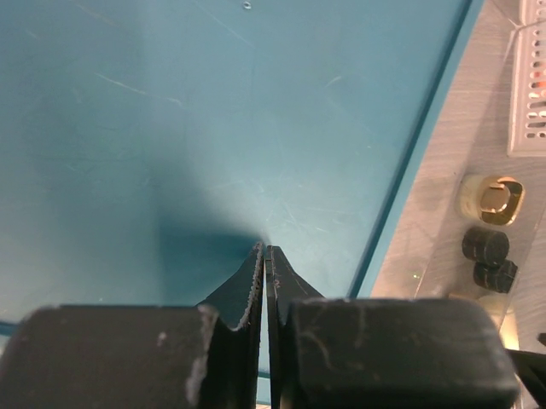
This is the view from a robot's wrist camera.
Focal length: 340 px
Going by depth from the camera, is the spot at pixel <179, 34> the nearer one relative to the spot at pixel <287, 284>? Write 1 for yes and 0 for no.
=> 0
Estimate the distance between the camera and the teal organizer @ <213, 128>. Round it.
=> The estimated depth of the teal organizer @ <213, 128> from the camera is 5 inches.
How distant is the teal organizer @ <213, 128> from the gold-topped jar @ <493, 198>? Round it.
=> The teal organizer @ <213, 128> lies at a distance from the gold-topped jar @ <493, 198> of about 14 inches.
From the camera's point of view, is the gold-topped jar @ <493, 198> more than 20 inches away? Write 1 for yes and 0 for no.
=> 0
Which is closer to where the photo was taken from, the spot at pixel <60, 60> or the spot at pixel <150, 227>?
=> In the depth comparison of the spot at pixel <60, 60> and the spot at pixel <150, 227>, the closer one is the spot at pixel <60, 60>.
closer one? the spot at pixel <101, 358> / the spot at pixel <304, 269>
=> The spot at pixel <101, 358> and the spot at pixel <304, 269> differ in depth, and the closer of them is the spot at pixel <101, 358>.
From the camera's point of view, is the spot at pixel <312, 282> more than 10 inches away? Write 1 for yes and 0 for no.
=> 0
